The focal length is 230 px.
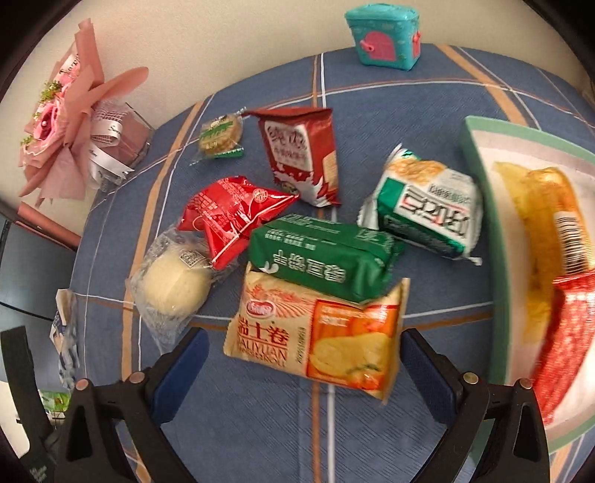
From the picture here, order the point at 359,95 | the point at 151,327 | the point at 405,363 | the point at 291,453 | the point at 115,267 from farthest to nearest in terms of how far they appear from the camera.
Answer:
the point at 115,267, the point at 359,95, the point at 151,327, the point at 291,453, the point at 405,363

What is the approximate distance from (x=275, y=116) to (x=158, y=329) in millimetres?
170

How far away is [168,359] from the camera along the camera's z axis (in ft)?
0.242

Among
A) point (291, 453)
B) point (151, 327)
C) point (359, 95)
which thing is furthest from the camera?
point (359, 95)

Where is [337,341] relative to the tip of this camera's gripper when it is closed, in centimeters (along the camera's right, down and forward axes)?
(1.6, 0.1, -2.7)

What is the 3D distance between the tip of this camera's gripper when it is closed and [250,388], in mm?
63

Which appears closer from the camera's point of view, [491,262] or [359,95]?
[491,262]

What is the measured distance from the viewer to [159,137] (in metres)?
0.341

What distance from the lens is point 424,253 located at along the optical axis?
12.7 cm

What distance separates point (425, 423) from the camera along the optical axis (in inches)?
3.73

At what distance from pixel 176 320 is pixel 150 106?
501 millimetres

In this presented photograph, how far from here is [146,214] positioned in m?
0.252

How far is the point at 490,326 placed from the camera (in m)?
0.099

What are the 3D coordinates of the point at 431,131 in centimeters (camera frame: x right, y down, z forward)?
(10.9, -10.9, 14.5)

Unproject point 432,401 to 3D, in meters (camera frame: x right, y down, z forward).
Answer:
(0.050, 0.053, 0.065)

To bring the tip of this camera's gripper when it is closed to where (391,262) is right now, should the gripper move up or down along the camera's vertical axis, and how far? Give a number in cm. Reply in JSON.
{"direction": "up", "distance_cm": 3.6}

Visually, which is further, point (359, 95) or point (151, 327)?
point (359, 95)

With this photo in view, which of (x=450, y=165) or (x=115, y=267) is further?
(x=115, y=267)

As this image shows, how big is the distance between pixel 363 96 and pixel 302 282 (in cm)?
20.1

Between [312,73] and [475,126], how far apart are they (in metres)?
0.220

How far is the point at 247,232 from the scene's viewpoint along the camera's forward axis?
13.7 cm

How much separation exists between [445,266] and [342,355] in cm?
8.1

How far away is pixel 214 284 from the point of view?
6.70 inches

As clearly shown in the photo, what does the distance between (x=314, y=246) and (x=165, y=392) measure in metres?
0.090

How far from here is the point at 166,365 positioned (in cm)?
7.0

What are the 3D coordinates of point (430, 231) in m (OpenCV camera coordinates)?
(0.068, -0.016, 0.107)

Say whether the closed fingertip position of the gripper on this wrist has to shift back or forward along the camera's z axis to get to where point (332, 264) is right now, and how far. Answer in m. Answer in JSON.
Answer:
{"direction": "back", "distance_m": 0.025}
